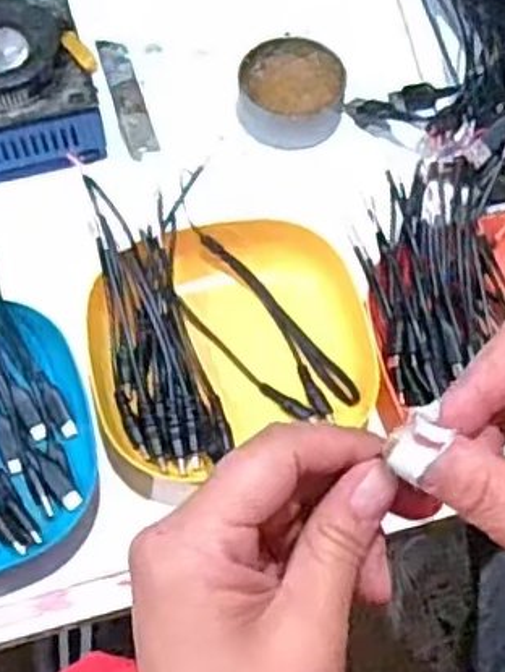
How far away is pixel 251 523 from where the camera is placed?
0.252 metres

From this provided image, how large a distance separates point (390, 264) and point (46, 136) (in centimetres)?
20.5

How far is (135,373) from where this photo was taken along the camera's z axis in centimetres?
45.9

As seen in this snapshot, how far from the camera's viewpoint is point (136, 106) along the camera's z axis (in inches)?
22.04

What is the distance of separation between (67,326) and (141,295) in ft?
0.134

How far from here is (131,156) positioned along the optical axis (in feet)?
1.774

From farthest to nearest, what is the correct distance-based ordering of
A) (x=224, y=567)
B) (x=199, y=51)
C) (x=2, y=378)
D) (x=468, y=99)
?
(x=199, y=51) > (x=468, y=99) > (x=2, y=378) > (x=224, y=567)

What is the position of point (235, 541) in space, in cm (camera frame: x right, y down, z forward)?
(-0.5, 5.7, 24.9)

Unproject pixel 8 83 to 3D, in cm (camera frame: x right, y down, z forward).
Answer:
(-13.2, -13.7, 51.0)

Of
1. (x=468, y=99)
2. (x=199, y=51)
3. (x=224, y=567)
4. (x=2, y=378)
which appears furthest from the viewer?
(x=199, y=51)

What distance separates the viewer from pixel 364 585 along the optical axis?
0.282 m

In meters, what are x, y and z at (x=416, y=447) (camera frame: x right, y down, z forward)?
(0.046, 0.031, 0.254)

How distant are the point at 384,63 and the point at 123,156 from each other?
0.174 metres

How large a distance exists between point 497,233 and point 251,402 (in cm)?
16.4

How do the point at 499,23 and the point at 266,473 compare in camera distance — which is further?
the point at 499,23

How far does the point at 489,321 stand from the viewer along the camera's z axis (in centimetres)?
47.3

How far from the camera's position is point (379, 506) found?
0.269 m

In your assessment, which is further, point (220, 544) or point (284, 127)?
point (284, 127)

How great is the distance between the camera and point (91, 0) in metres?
0.592

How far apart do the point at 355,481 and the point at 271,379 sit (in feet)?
0.668

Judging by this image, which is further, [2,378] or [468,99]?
[468,99]

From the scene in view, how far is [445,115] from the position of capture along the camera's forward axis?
0.522 meters

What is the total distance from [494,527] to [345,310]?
9.23 inches
